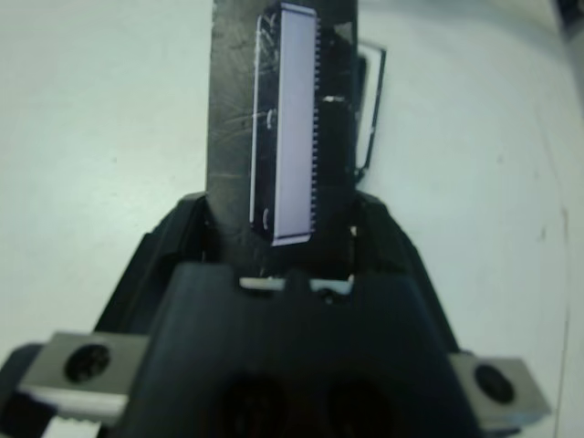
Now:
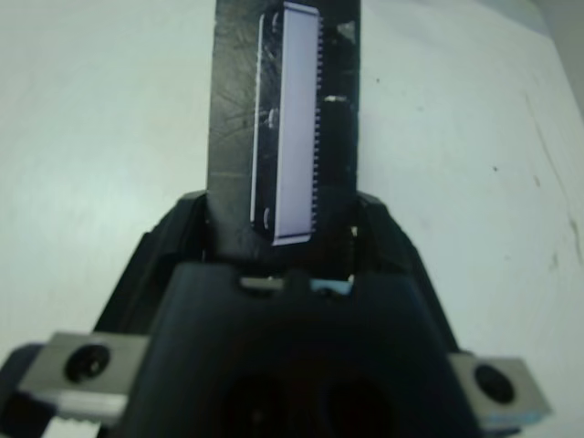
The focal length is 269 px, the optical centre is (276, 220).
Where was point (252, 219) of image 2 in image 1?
moved
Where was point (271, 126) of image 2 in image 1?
moved
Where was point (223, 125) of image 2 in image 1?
moved
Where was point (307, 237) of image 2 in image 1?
moved
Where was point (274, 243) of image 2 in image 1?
moved
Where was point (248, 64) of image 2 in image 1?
moved
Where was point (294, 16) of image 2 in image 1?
moved
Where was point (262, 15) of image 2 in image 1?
moved
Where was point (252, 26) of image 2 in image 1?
moved
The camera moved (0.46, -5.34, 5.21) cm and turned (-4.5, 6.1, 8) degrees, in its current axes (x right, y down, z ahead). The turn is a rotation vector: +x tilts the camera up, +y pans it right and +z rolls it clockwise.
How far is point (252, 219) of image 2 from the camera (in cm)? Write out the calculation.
In image 1: it moved, so can't triangulate
Estimated depth ≈ 9.5 cm
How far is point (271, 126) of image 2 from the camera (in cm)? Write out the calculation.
In image 1: it moved, so can't triangulate
Estimated depth ≈ 9.6 cm
